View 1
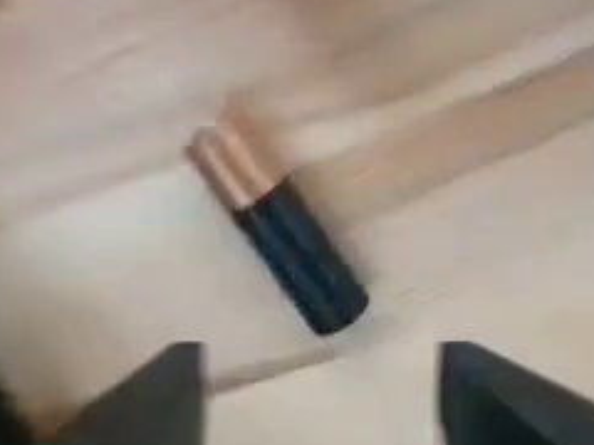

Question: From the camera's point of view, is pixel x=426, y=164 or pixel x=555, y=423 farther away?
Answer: pixel x=426, y=164

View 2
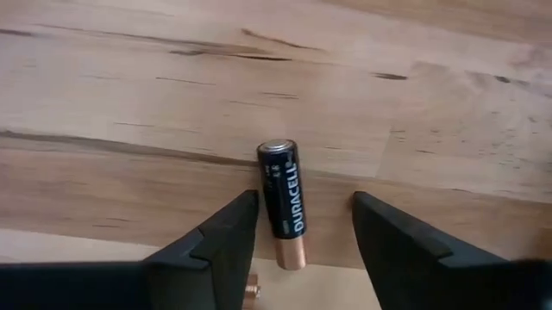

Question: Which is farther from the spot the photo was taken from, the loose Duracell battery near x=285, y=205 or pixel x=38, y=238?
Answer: pixel x=38, y=238

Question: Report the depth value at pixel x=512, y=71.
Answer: 0.10 m

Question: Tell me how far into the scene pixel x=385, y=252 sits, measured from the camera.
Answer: 0.08 m

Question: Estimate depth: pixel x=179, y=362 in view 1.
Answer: 0.10 m

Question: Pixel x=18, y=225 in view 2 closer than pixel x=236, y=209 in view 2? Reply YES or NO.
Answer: NO

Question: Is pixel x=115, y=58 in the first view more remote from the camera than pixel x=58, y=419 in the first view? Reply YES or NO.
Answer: NO

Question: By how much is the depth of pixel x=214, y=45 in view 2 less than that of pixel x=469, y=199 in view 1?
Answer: 0.07 m

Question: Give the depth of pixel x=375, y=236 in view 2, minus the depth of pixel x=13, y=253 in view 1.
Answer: -0.09 m

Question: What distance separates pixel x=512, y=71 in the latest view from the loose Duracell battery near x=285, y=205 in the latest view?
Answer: 0.09 m

